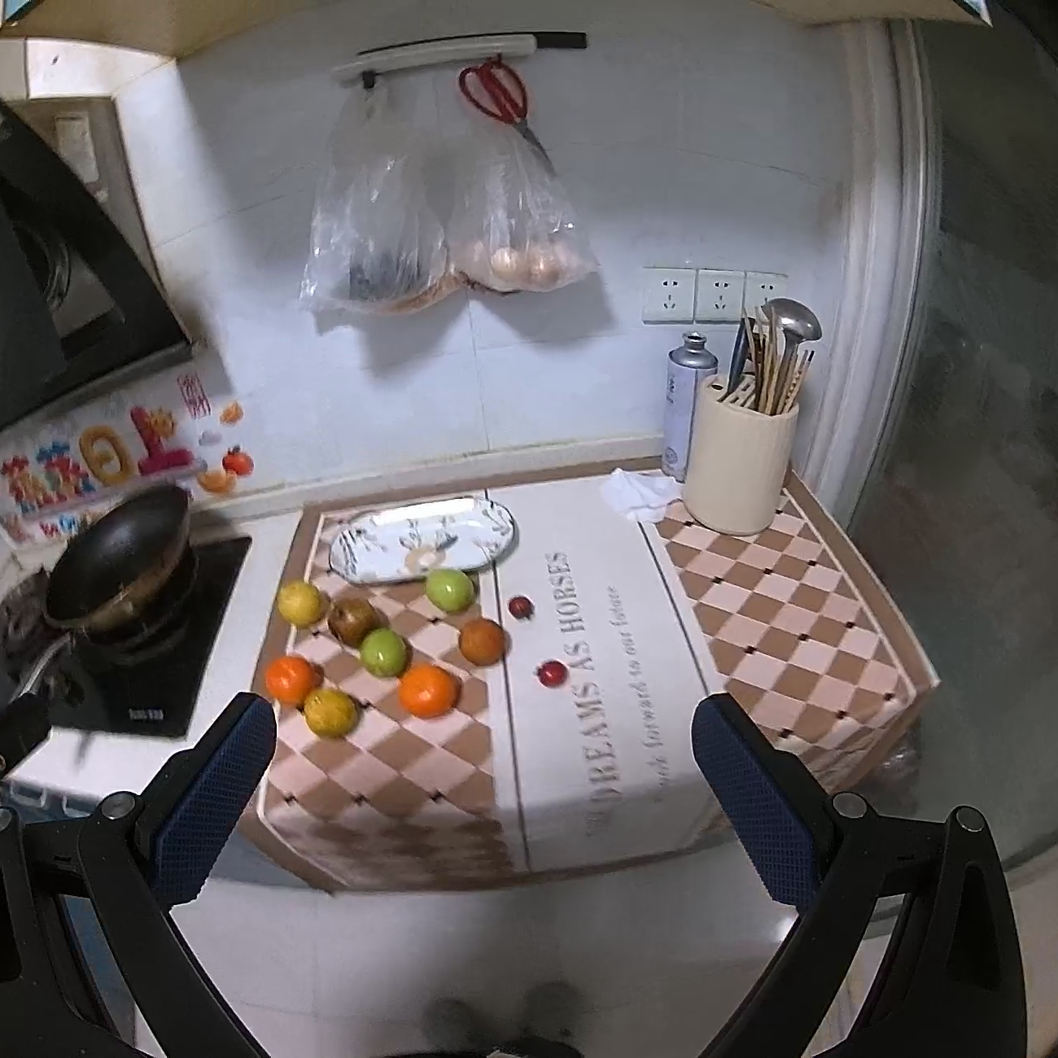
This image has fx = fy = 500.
**Which is closer: the black wok, the checkered mat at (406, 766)? Use a full sentence.**
Between the checkered mat and the black wok, the nearer to the camera turns out to be the checkered mat.

**How much is the distance from the spray can at (687, 400) to the black wok at (121, 554)? Give it in centimetres. Use a full sentence.**
The estimated distance from the black wok to the spray can is 97.9 cm.

**Width across the white cloth, please. Give it in centimetres. Use a full sentence.**
The width of the white cloth is 11.7 cm.

**Estimate depth: the patterned oval plate. Give it in centimetres. Use a full sentence.**
From where the picture was taken, the patterned oval plate is about 75.8 cm away.

